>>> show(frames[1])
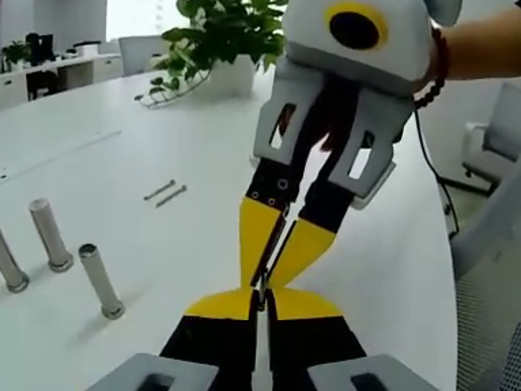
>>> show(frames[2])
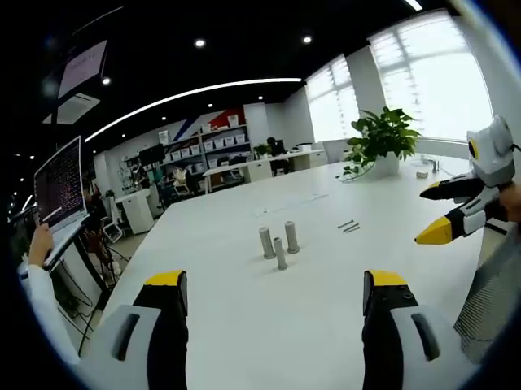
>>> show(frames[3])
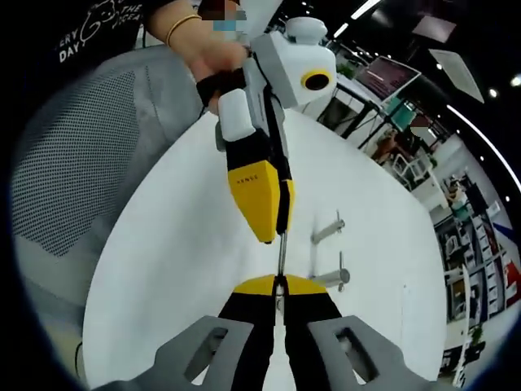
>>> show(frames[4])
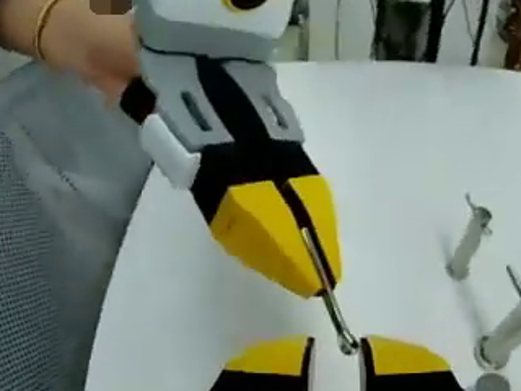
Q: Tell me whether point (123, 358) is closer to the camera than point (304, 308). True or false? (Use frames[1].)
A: false
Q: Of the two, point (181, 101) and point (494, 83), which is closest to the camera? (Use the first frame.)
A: point (181, 101)
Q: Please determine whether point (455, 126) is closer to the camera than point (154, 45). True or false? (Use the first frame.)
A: false
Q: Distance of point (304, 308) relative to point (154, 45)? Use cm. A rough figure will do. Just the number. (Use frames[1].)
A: 189
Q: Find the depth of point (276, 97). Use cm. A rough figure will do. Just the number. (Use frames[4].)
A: 18
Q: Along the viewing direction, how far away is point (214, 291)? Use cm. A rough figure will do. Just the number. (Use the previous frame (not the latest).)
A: 17
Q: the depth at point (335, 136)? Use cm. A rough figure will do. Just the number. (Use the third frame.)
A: 53
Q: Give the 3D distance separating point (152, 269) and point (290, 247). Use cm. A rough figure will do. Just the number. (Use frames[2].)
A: 35
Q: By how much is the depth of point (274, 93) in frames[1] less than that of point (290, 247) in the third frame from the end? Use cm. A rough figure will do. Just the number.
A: 19
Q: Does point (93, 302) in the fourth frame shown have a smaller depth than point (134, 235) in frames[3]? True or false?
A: false
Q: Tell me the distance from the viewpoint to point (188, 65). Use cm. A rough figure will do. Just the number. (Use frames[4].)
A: 16
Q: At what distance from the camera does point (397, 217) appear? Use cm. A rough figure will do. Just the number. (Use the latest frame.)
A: 27
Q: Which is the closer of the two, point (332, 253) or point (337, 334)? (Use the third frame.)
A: point (337, 334)
